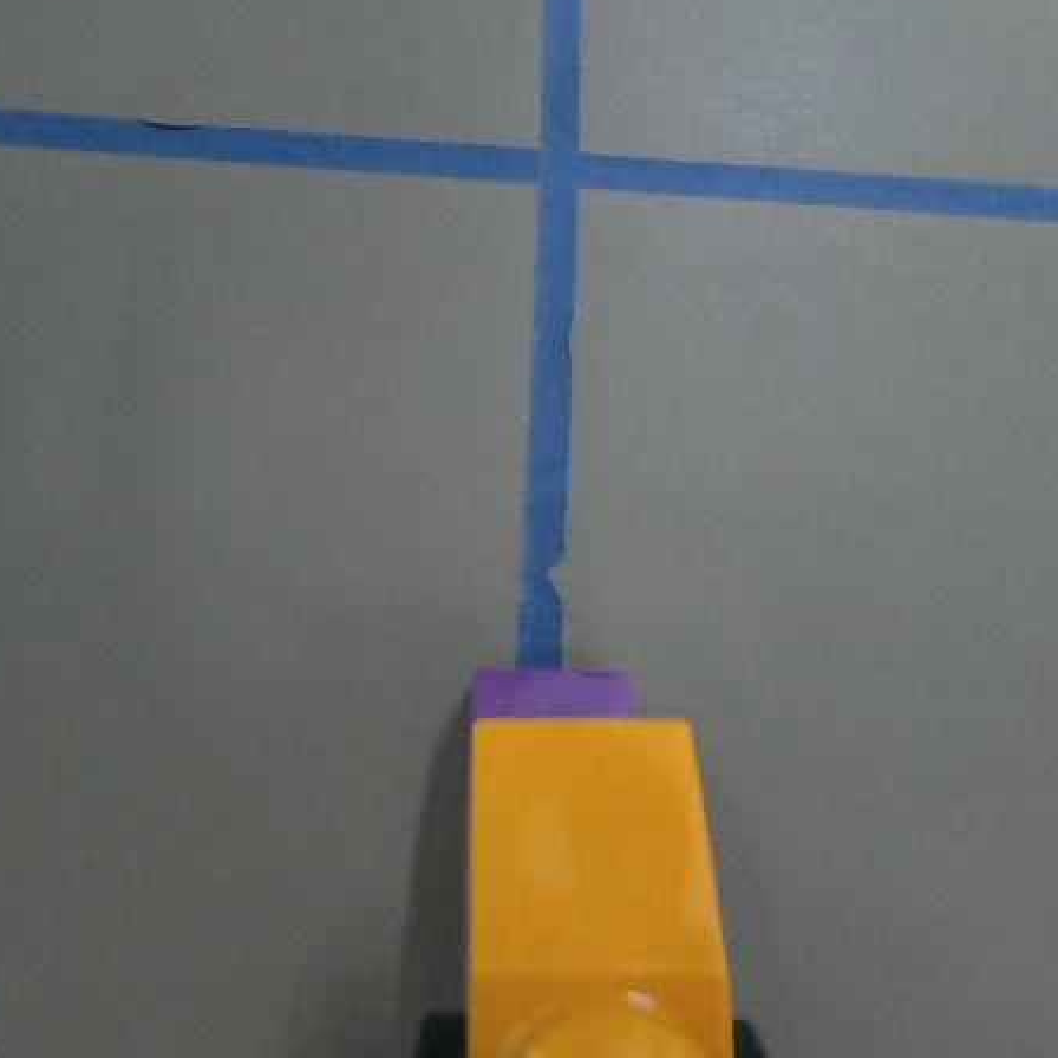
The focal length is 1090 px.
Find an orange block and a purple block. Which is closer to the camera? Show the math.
Orange block: at (598, 957), depth ≈ 15.0 cm
Purple block: at (504, 693), depth ≈ 21.0 cm
Compare the depths: 15.0 < 21.0
Closer to the camera: orange block
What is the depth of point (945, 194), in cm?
27.6
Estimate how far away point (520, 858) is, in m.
0.16
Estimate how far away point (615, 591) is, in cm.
24.0
